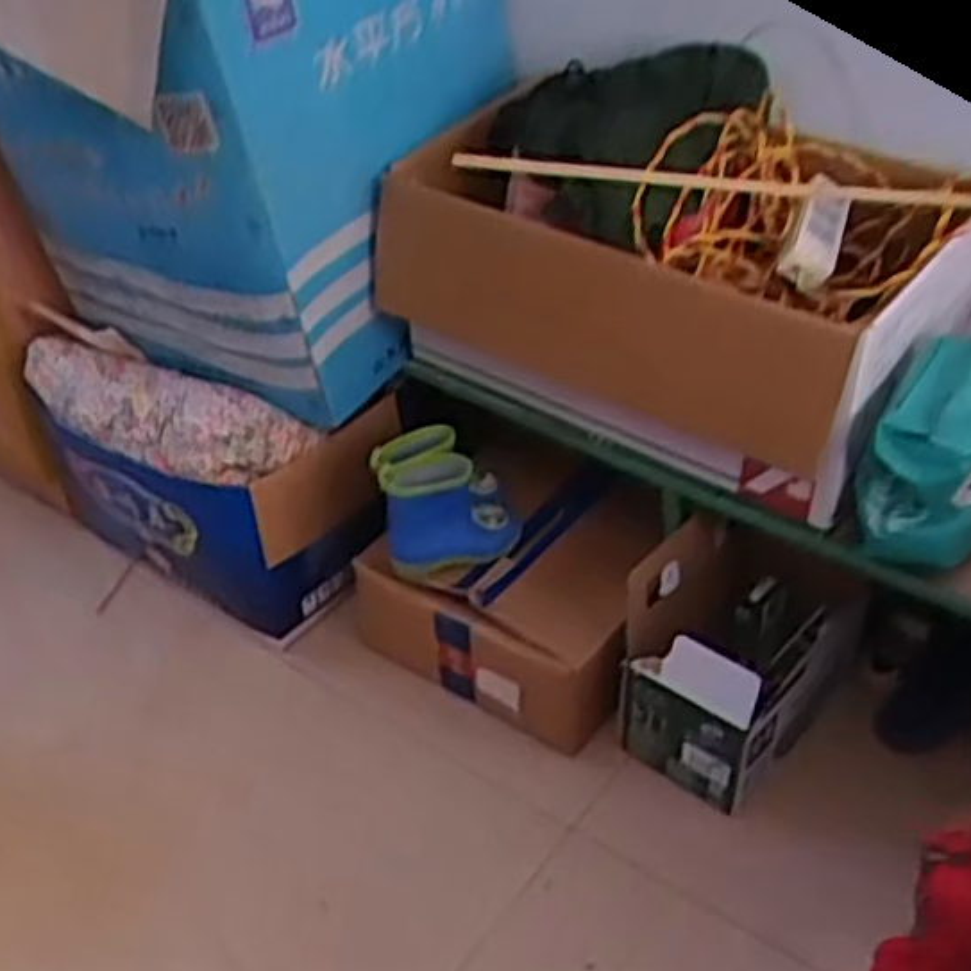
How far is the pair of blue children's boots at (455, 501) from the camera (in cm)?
144.6
